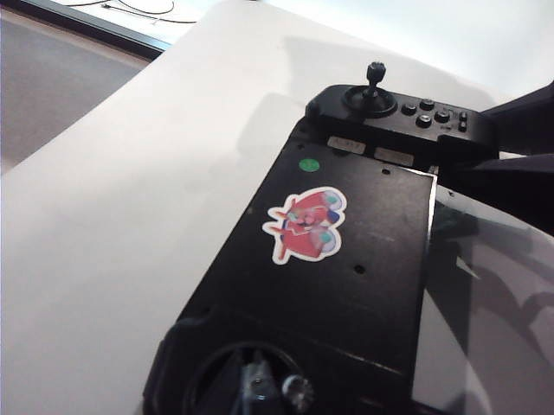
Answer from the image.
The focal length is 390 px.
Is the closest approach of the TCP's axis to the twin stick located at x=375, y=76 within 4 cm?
No
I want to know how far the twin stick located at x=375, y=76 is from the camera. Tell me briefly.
Depth: 21 cm.
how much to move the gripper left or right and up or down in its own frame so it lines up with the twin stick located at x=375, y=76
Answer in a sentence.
It's 6 cm to the right and 4 cm up in the gripper's frame.
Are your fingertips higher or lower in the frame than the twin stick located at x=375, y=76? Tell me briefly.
The fingertips are lower in the frame.
